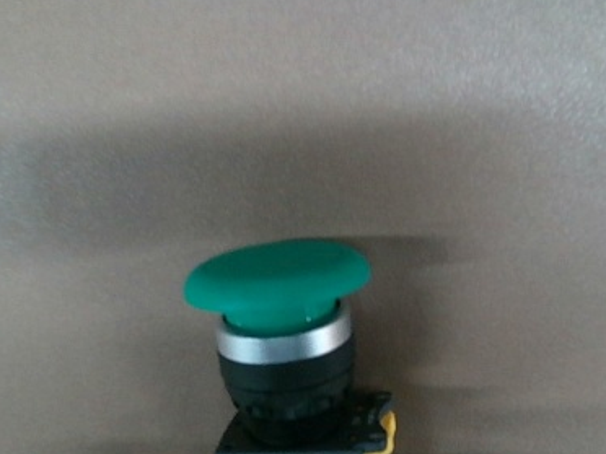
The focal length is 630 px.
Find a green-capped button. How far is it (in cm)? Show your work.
Location: (279, 288)
Endpoints: (186, 298), (369, 278)
Apparent size = sqrt((369 - 186)**2 + (298 - 278)**2) = 184 px
Real size ~ 3.7 cm
Distance = focal length * real size / apparent size = 630 * 3.7 / 184 = 12.7 cm
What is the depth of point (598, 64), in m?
0.129
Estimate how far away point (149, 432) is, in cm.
15.9
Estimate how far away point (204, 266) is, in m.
0.130
